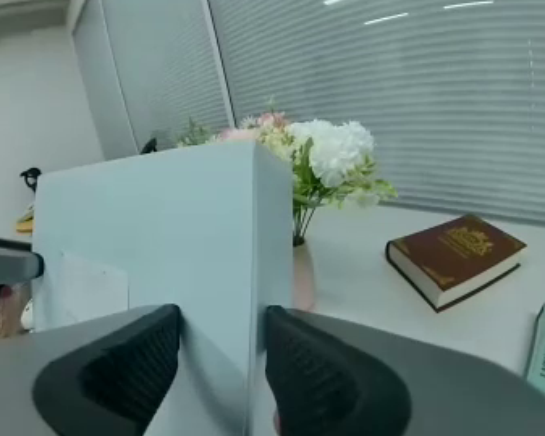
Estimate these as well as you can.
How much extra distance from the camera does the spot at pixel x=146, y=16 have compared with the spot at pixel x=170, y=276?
about 809mm
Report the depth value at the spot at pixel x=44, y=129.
about 1764mm
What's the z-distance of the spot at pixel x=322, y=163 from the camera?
about 211mm
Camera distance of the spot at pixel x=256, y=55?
about 733mm
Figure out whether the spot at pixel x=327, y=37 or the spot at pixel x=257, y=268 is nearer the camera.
the spot at pixel x=257, y=268
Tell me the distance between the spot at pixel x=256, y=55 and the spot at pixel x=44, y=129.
about 2570mm
